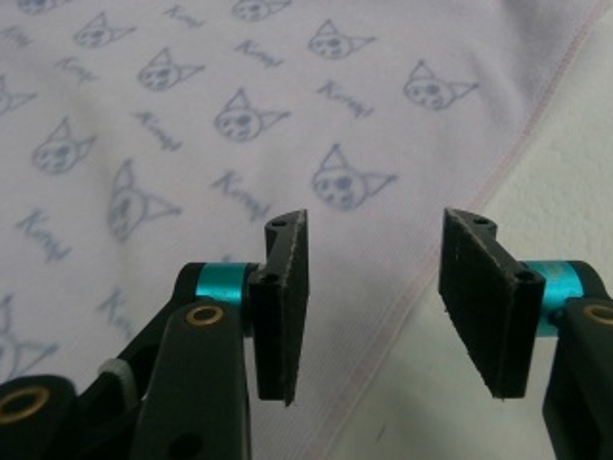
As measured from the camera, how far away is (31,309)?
14.2cm

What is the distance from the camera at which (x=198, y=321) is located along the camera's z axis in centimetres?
6.9

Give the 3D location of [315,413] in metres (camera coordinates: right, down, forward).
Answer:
(0.003, 0.050, 0.113)

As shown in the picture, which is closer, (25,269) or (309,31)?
(25,269)

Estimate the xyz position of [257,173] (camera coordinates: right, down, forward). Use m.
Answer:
(-0.018, -0.021, 0.159)

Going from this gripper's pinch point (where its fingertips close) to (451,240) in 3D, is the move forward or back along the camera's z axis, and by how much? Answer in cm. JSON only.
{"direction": "back", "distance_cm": 1.9}

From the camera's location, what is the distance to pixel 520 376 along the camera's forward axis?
0.231ft

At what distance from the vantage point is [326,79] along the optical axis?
0.598 ft

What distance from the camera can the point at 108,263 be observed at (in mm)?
148

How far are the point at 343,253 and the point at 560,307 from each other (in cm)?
7.4

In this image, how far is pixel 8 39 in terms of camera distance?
8.92 inches

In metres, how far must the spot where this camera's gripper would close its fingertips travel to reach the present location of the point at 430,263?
0.031

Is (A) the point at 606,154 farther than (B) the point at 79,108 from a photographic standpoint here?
No

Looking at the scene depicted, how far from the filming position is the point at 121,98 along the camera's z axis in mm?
191

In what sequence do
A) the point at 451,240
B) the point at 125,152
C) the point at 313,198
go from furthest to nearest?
the point at 125,152
the point at 313,198
the point at 451,240

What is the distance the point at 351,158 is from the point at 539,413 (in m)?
0.102

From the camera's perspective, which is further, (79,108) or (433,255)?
(79,108)

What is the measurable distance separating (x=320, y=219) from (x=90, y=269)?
0.266 ft

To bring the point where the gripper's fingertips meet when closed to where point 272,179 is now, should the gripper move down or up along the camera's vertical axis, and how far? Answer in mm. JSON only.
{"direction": "up", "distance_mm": 25}

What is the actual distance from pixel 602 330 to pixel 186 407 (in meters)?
0.060

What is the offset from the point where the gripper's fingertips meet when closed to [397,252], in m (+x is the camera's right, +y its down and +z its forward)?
(0.014, 0.001, 0.024)

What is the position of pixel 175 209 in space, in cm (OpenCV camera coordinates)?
(-4.7, -0.7, 15.5)

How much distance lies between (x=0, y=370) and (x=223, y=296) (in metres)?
0.078

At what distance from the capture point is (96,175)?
0.170m

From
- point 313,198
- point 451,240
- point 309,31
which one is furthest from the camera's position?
point 309,31

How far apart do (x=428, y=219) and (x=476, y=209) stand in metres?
0.017

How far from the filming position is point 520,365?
2.74 inches
